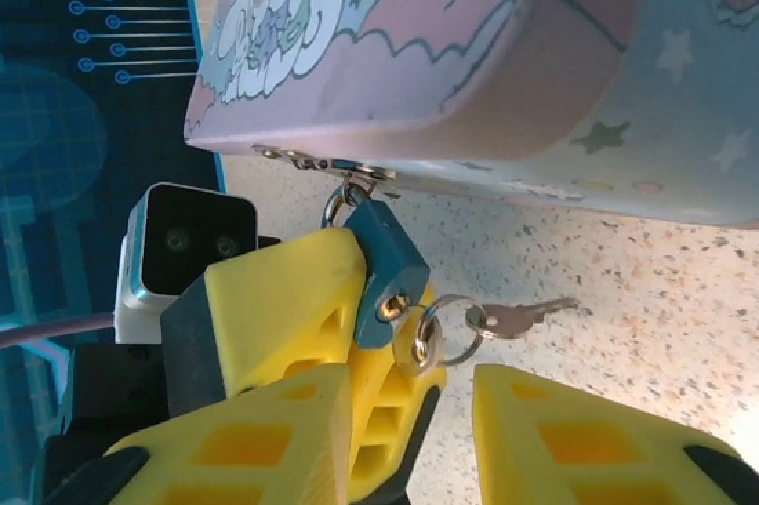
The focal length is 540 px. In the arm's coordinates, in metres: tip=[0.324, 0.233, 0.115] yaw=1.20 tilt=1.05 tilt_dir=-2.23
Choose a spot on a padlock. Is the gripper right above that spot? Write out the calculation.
Padlock: at (385, 260)
Going straight down, the gripper lands at: (743, 271)
Error right in the picture ≈ -0.025 m
Error up in the picture ≈ 0.014 m
Picture right, in the arm's axes = (cos(yaw), sin(yaw)) = (cos(1.20), sin(1.20)) = (0.362, 0.932)
Picture up, in the arm's axes = (-sin(yaw), cos(yaw)) = (-0.932, 0.362)
Move = error right · picture right + error up · picture up = -0.025 · (0.362, 0.932) + 0.014 · (-0.932, 0.362) = (-0.022, -0.018) m
Target = tip + move = (0.324, 0.233) + (-0.022, -0.018) = (0.302, 0.215) m
Length of the move = √((-0.022)² + (-0.018)²) = 0.028 m
Lined up (within 0.02 m)? 0.028 ≥ 0.02, so no
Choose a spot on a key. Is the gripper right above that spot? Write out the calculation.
Key: at (427, 341)
Going straight down, the gripper lands at: (743, 271)
Error right in the picture ≈ -0.025 m
Error up in the picture ≈ -0.008 m
Picture right, in the arm's axes = (cos(yaw), sin(yaw)) = (cos(1.20), sin(1.20)) = (0.362, 0.932)
Picture up, in the arm's axes = (-sin(yaw), cos(yaw)) = (-0.932, 0.362)
Move = error right · picture right + error up · picture up = -0.025 · (0.362, 0.932) + (-0.008) · (-0.932, 0.362) = (-0.002, -0.026) m
Target = tip + move = (0.324, 0.233) + (-0.002, -0.026) = (0.322, 0.207) m
Length of the move = √((-0.002)² + (-0.026)²) = 0.026 m
Lined up (within 0.02 m)? 0.026 ≥ 0.02, so no
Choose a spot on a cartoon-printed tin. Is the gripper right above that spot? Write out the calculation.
Cartoon-printed tin: at (512, 32)
Going straight down, the gripper lands at: (743, 271)
Error right in the picture ≈ 0.030 m (measured in the arm's xy plane; from this camera angle, the point appears left of the landing spot)
Error up in the picture ≈ 0.057 m
Picture right, in the arm's axes = (cos(yaw), sin(yaw)) = (cos(1.20), sin(1.20)) = (0.362, 0.932)
Picture up, in the arm's axes = (-sin(yaw), cos(yaw)) = (-0.932, 0.362)
Move = error right · picture right + error up · picture up = 0.030 · (0.362, 0.932) + 0.057 · (-0.932, 0.362) = (-0.042, 0.049) m
Target = tip + move = (0.324, 0.233) + (-0.042, 0.049) = (0.282, 0.282) m
Length of the move = √((-0.042)² + 0.049²) = 0.065 m
Lined up (within 0.02 m)? 0.065 ≥ 0.02, so no
